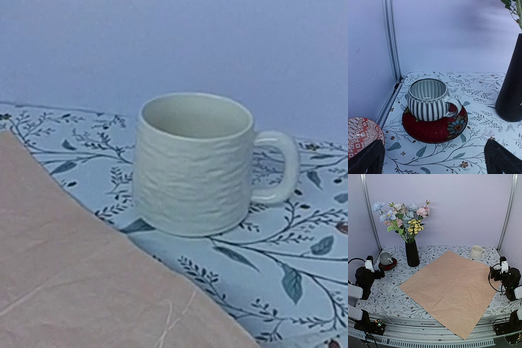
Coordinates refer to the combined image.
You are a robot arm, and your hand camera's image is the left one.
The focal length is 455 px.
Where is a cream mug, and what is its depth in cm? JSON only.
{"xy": [195, 179], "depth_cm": 32.4}
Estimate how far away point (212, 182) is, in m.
0.328
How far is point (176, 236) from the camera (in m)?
0.354
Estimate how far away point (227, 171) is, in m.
0.329
